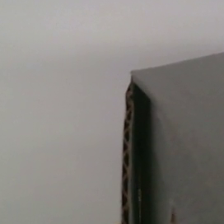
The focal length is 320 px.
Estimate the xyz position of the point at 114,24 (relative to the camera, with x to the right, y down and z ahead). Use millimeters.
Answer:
(3, -99, 371)

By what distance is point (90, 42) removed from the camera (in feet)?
1.156

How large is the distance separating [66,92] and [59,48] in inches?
2.30

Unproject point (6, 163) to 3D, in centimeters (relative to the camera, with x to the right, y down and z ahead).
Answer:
(-8.6, 4.2, 27.0)

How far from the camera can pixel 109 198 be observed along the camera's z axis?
258 millimetres

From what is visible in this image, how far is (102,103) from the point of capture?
0.309 metres

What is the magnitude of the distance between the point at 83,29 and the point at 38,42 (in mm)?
52

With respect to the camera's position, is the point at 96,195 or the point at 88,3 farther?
the point at 88,3

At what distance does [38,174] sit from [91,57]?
5.37 inches

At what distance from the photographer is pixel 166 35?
0.367 m

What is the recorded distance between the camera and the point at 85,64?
33.5 centimetres

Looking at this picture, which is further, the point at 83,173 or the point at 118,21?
the point at 118,21

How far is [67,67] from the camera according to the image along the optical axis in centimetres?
33.1

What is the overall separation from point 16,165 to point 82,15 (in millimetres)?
192

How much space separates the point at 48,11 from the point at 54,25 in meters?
0.022

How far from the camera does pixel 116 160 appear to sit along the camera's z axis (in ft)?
0.907

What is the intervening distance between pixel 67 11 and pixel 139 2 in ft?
0.287

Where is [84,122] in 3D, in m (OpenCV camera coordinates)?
(-0.025, 0.010, 0.296)

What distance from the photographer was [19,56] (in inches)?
13.19

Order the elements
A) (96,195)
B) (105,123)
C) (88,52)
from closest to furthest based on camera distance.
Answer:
(96,195) < (105,123) < (88,52)

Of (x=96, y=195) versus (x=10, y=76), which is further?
(x=10, y=76)

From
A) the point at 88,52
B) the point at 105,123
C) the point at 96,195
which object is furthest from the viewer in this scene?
the point at 88,52

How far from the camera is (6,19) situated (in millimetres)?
364
